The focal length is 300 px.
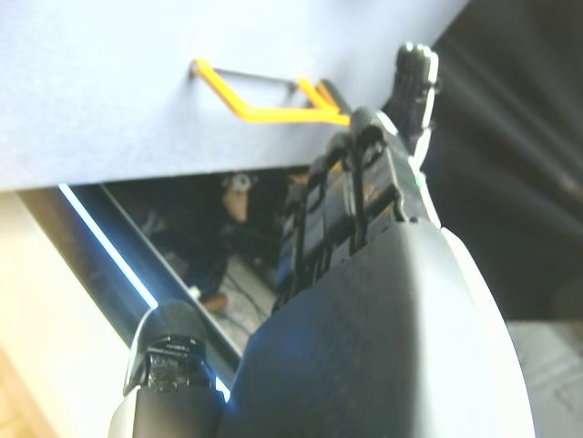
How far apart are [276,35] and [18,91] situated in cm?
23.2

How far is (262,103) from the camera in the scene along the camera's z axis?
0.39 m

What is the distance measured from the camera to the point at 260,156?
490 mm

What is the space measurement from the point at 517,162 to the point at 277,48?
0.62 meters

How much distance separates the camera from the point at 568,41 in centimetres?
53.2

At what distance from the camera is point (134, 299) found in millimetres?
446

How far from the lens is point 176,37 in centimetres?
24.4

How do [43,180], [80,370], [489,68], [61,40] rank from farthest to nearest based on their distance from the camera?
[489,68] > [80,370] > [43,180] > [61,40]

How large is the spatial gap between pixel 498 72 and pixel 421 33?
19.8 centimetres

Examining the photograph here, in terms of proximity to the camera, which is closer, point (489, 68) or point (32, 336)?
point (32, 336)

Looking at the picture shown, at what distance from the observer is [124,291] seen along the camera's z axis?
447mm

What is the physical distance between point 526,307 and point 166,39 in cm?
104.7

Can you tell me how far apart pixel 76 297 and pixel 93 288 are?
0.02m

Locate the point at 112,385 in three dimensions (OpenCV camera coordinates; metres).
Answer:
(-0.256, 0.196, 0.381)

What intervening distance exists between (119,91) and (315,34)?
0.23m

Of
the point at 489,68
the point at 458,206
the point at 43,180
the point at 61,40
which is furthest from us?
the point at 458,206

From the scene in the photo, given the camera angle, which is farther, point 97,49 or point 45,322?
point 45,322

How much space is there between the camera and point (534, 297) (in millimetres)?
844

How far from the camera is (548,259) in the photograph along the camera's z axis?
763mm

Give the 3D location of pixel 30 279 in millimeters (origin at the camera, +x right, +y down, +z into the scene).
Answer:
(-390, 64, 407)

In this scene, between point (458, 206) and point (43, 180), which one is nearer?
point (43, 180)

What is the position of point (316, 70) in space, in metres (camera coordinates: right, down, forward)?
(0.007, -0.225, 0.416)

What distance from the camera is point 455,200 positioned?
2.657 ft
